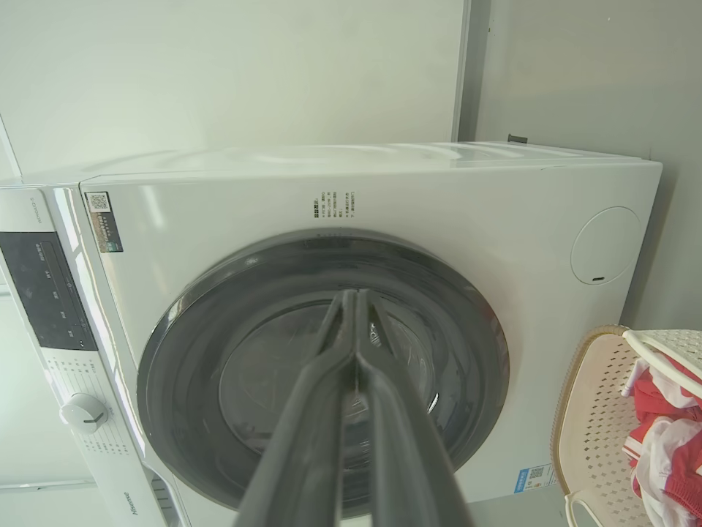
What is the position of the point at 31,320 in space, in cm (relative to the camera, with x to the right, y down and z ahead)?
(-43.1, 7.7, 49.2)

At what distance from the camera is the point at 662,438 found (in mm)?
378

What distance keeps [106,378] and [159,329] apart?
16.9cm

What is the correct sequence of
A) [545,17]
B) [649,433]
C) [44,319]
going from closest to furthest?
[649,433] → [44,319] → [545,17]

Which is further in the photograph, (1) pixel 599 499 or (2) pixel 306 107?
(2) pixel 306 107

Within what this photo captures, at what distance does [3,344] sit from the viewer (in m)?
1.41

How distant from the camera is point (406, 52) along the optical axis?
106.8cm

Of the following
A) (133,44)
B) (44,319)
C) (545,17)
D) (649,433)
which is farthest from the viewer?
(133,44)

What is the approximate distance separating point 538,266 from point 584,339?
10.9 centimetres

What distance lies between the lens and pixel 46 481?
5.577ft

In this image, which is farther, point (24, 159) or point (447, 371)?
point (24, 159)

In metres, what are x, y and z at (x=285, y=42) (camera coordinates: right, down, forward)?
(-0.183, -0.624, 1.071)

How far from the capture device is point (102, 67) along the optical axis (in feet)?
3.55

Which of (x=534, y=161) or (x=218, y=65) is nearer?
(x=534, y=161)

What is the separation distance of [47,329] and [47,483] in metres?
1.91

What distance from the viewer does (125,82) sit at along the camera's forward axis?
109.9cm

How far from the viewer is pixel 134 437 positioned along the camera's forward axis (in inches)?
21.35

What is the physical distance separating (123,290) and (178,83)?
905 mm

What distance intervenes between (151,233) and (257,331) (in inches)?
6.68

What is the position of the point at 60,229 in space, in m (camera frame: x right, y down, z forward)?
(-0.344, -0.040, 0.442)

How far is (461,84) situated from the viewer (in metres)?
1.13

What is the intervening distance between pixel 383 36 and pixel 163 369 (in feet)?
3.41

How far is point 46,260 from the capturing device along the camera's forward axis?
0.46 m
